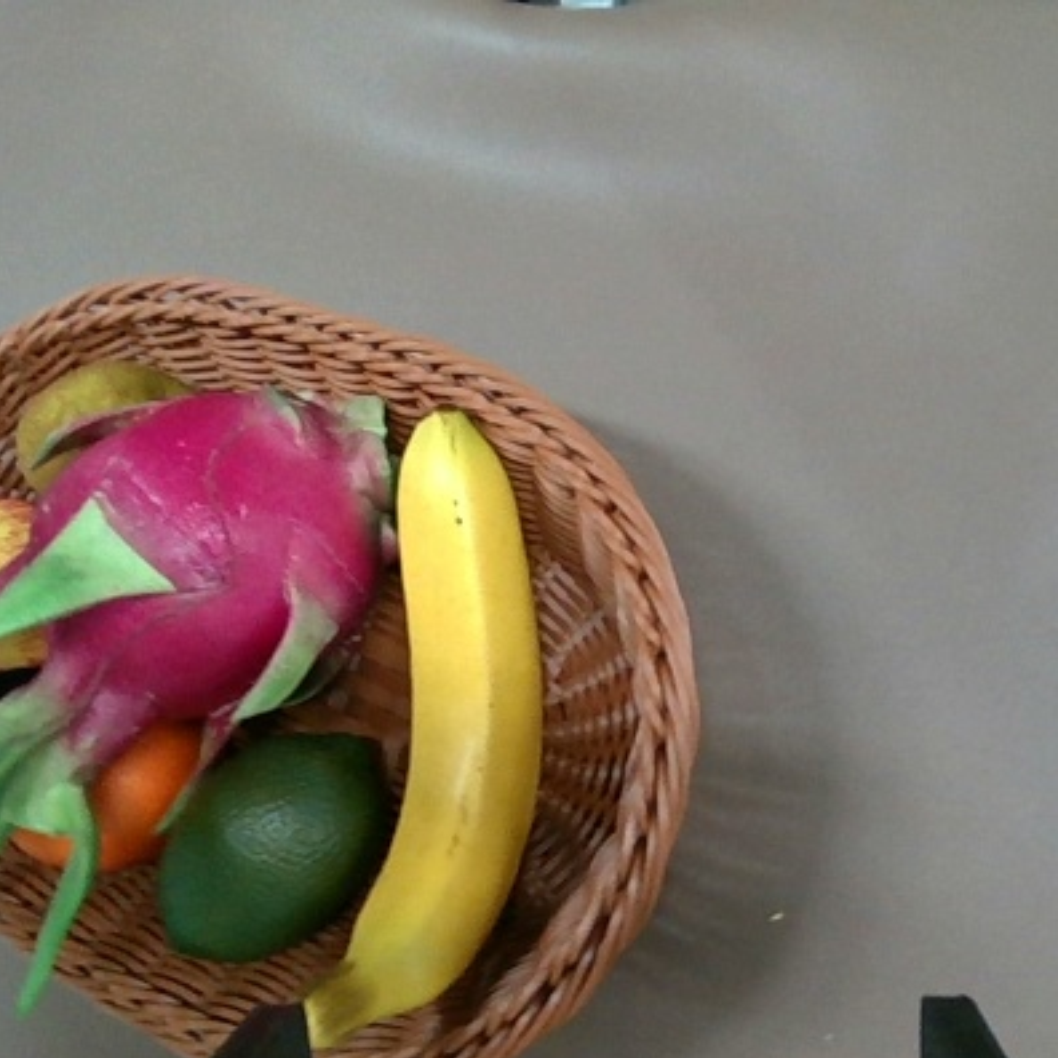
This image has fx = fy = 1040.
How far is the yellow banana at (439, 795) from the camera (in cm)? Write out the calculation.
Real span ≈ 17.2 cm
Edges: (401, 1012), (499, 457)
Span in pixels = √((499 - 401)² + (1012 - 457)²) = 564 px
Distance from the camera = focal length · real span / span in pixels = 1040 · 17.2 / 564 = 31.7 cm
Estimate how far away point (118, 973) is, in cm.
34.4
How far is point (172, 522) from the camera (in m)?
0.303
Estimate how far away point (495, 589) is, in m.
0.329
